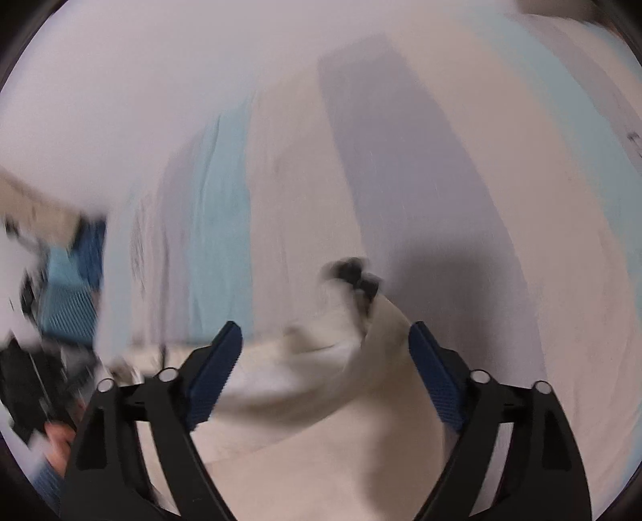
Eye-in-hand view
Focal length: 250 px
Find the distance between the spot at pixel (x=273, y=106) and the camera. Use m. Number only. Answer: 0.378
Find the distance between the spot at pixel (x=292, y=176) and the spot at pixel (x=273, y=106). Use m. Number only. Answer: 0.185
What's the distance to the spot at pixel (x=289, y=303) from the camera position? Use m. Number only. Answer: 0.271
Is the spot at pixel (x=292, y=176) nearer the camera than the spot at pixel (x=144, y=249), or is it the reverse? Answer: spot at pixel (x=292, y=176)
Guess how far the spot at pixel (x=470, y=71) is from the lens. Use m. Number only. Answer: 0.232
